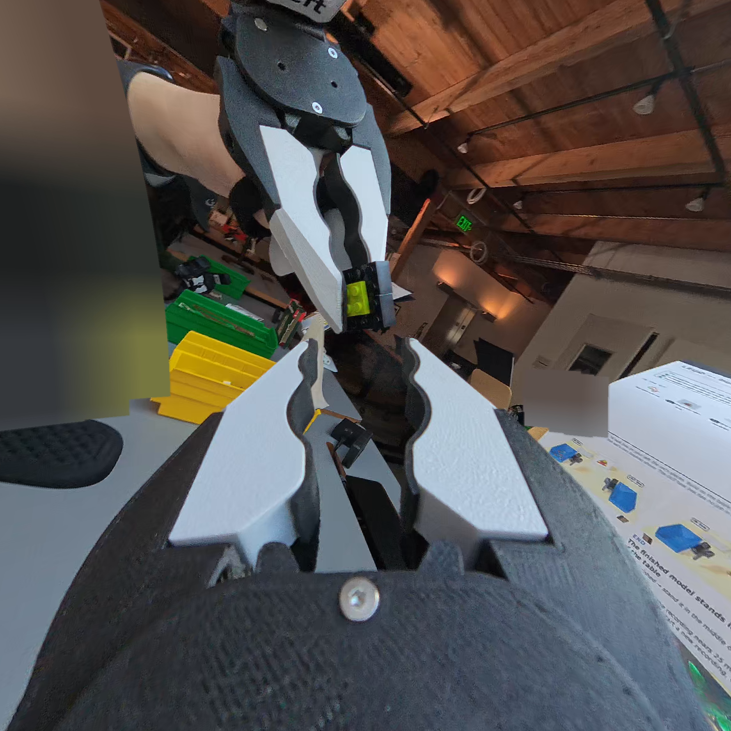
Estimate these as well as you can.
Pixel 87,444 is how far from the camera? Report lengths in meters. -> About 0.43 m.
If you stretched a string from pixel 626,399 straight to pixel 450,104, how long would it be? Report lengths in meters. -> Straight line: 4.22 m.
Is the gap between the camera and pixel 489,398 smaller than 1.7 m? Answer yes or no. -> no
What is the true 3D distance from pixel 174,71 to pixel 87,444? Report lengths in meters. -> Estimated: 6.82 m.
